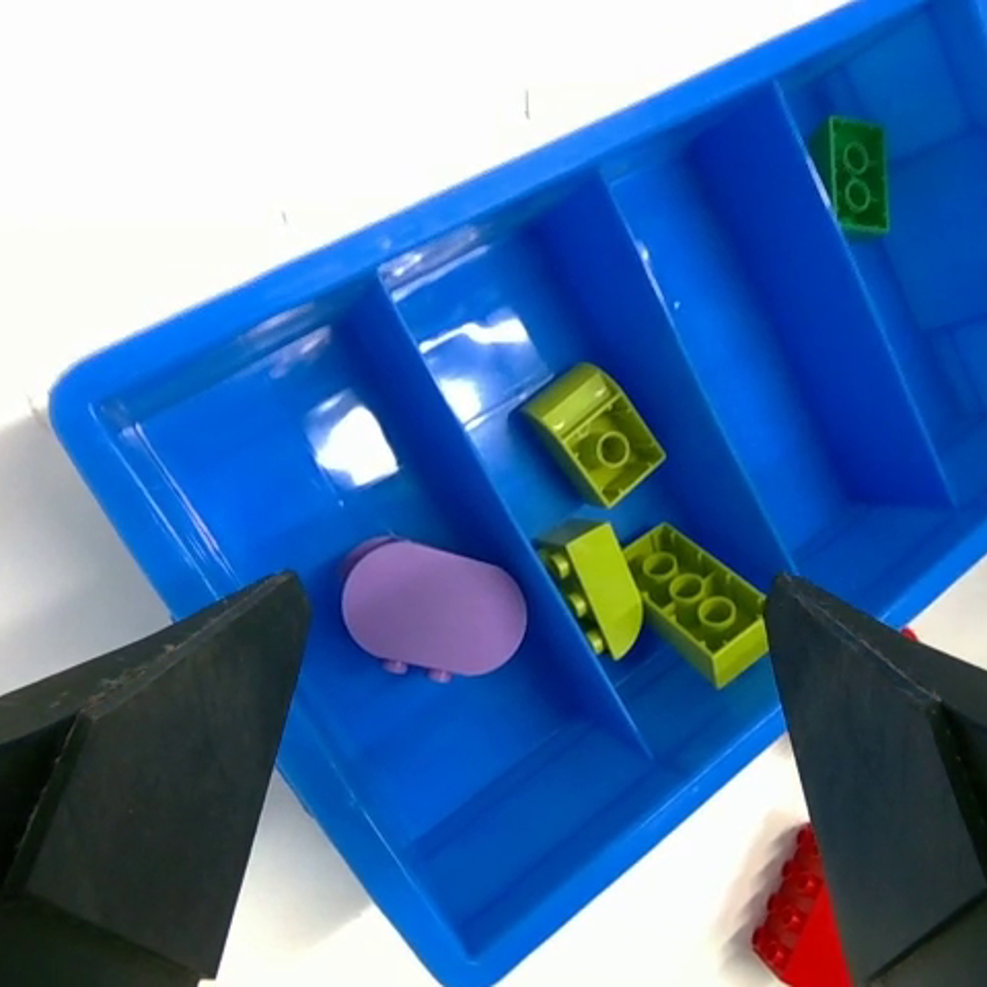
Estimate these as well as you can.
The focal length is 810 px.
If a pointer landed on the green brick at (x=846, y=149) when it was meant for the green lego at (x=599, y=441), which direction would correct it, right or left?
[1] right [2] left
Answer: [2]
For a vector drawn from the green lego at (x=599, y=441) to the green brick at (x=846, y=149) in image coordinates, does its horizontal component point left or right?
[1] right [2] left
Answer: [1]
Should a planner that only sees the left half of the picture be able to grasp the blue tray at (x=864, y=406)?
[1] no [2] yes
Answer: [1]
